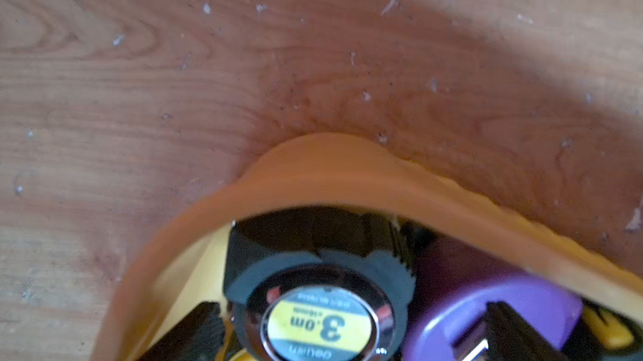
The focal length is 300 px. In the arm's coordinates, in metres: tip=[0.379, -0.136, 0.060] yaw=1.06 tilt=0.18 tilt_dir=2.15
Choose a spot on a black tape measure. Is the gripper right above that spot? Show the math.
Black tape measure: pixel (313, 257)
Going straight down, the gripper lands at: (345, 311)
Error right in the picture: about -0.009 m
Error up in the picture: about 0.020 m
Picture right, in the arm's axes = (cos(yaw), sin(yaw)) = (cos(1.06), sin(1.06)) = (0.489, 0.872)
Picture up, in the arm's axes = (-sin(yaw), cos(yaw)) = (-0.872, 0.489)
Move = error right * picture right + error up * picture up = -0.009 * (0.489, 0.872) + 0.020 * (-0.872, 0.489) = (-0.022, 0.002) m
Target = tip + move = (0.379, -0.136) + (-0.022, 0.002) = (0.357, -0.134) m
Distance to move = sqrt((-0.022)^2 + 0.002^2) = 0.022 m
Lined up (within 0.02 m)? 0.022 >= 0.02, so no
